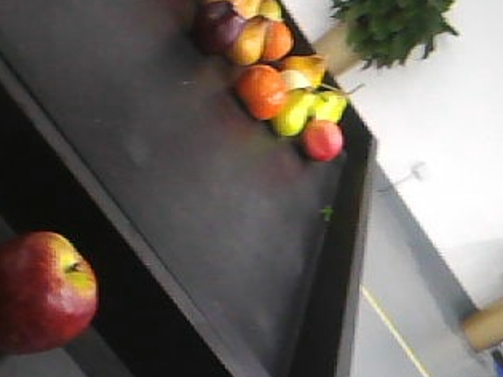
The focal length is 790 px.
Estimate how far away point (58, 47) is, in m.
0.856
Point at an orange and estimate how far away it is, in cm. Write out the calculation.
Position in the image: (262, 88)
Edges: (243, 72), (280, 108)
Size in pixels = √((280 - 243)² + (108 - 72)²) = 52 px
Actual size ≈ 8.6 cm
Distance from the camera = focal length × actual size / size in pixels = 790 × 8.6 / 52 = 130.7 cm
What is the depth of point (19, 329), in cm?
48.0
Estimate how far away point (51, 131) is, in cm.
58.3
